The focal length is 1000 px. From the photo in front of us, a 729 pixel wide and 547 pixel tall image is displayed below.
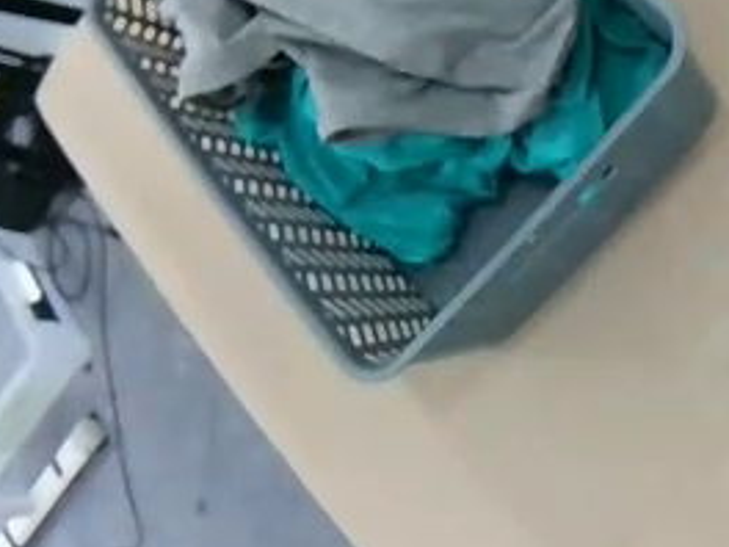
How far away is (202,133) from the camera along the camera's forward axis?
0.552 meters

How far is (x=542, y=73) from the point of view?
494 mm

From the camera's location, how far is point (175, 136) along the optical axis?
53.6 centimetres

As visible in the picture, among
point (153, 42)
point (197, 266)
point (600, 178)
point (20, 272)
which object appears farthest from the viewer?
point (20, 272)

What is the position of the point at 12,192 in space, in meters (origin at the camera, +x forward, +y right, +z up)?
(1.678, -0.619, 0.133)

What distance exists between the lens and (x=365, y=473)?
1.981ft

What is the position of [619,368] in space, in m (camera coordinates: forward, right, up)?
(0.527, 0.137, -0.052)

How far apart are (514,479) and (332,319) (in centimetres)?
15.3

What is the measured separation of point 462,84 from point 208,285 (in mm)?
242

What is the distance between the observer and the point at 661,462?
513 millimetres

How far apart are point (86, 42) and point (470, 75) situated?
14.58 inches

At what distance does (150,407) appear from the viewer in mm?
1567

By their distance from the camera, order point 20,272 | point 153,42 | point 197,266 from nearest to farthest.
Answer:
point 153,42 < point 197,266 < point 20,272

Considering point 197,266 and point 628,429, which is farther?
point 197,266

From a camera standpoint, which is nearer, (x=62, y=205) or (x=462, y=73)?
(x=462, y=73)

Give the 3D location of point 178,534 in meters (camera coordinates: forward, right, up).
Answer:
(1.527, -0.301, -0.407)

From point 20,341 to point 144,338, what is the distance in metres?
0.258

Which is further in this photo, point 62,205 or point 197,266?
point 62,205

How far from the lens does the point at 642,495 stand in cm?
51.8

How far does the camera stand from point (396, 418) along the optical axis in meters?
0.595

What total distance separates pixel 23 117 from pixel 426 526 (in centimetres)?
130.0

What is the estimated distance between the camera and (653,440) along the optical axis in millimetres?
516

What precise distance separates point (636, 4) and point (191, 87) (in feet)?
0.767
